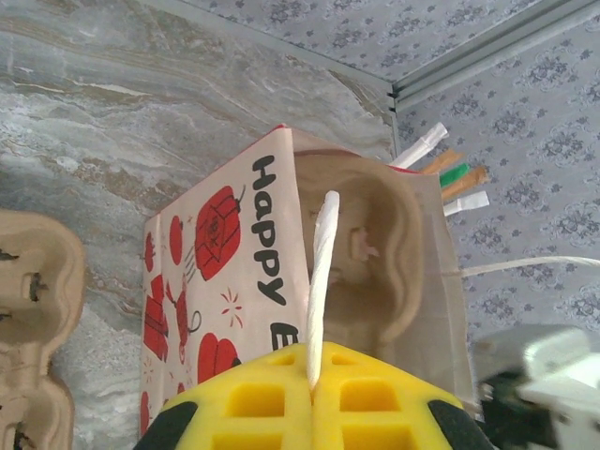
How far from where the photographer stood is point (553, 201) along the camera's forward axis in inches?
20.97

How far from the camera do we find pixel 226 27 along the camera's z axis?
18.45 inches

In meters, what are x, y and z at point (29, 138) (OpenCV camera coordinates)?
(-0.241, -0.077, 0.319)

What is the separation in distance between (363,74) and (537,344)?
0.598 meters

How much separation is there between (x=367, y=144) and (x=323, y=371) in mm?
564

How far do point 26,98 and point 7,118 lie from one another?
0.025 meters

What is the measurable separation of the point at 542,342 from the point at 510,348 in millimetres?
11

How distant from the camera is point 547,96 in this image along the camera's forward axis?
53.9 cm

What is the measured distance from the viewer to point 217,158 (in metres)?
0.430

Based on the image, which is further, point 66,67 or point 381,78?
point 381,78

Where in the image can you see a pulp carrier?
[375, 248]

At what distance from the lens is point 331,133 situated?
0.557 meters

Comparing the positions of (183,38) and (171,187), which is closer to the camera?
(171,187)

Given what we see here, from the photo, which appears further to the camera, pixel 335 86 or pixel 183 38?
pixel 335 86

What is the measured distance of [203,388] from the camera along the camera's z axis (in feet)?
0.222

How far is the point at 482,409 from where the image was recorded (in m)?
0.127

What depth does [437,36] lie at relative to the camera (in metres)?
0.580

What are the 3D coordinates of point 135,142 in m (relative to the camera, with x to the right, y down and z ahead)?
(-0.173, -0.086, 0.375)
